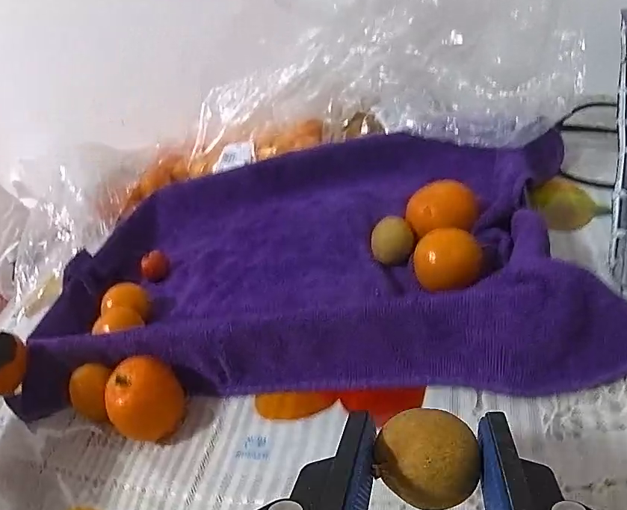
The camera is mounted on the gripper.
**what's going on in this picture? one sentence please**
a gripper is by a brownish round fruit in front of a purple towel with several orange fruits on and around it, and there's clear plastic wrapping behind.

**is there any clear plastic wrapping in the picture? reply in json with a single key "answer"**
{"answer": "yes"}

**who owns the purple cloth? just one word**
unknown

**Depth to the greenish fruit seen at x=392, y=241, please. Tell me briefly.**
The camera is 0.246 metres from the greenish fruit seen at x=392, y=241.

